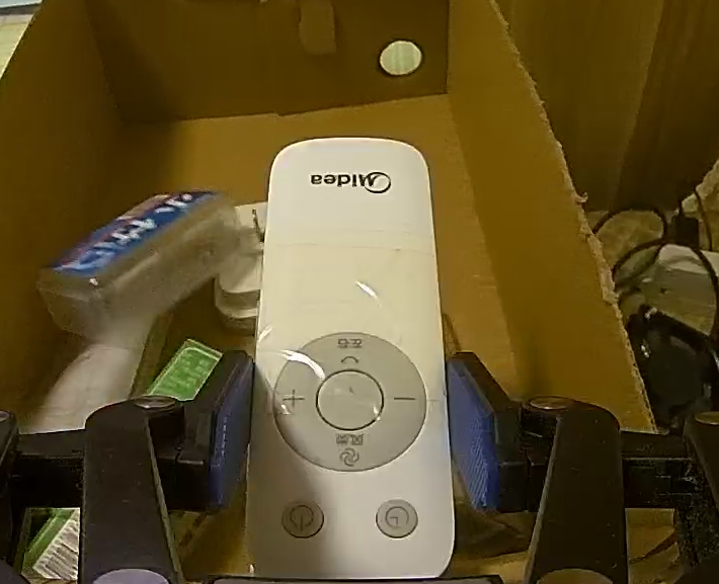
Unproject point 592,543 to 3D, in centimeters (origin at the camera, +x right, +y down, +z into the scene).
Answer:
(2.2, 2.5, 6.9)

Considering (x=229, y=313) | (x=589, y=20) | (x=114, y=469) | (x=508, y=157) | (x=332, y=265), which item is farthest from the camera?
(x=589, y=20)

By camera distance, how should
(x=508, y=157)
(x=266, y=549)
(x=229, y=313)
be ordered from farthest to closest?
(x=229, y=313)
(x=508, y=157)
(x=266, y=549)

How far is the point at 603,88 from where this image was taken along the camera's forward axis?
806 millimetres

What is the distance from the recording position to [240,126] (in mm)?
449

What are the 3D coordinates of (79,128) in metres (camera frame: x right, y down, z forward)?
(-0.146, -0.083, 0.370)

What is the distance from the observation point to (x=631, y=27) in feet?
2.432

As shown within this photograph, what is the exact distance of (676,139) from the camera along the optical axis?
2.888ft

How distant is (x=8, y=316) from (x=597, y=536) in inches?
10.38

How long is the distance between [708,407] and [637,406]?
0.543 meters

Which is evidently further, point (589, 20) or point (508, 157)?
point (589, 20)

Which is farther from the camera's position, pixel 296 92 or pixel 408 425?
pixel 296 92

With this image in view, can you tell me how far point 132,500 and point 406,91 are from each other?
1.335 ft

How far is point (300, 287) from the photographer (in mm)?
154

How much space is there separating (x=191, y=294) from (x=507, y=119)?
162mm

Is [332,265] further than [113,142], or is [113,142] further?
[113,142]

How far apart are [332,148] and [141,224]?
162 mm

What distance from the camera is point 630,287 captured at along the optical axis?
2.428 ft

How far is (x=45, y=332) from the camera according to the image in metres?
0.313

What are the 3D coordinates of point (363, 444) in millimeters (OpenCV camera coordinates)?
(1, 28, 138)

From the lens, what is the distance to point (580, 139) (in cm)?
86.3

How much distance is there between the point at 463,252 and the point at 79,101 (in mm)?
216

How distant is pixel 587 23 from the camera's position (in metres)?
0.735
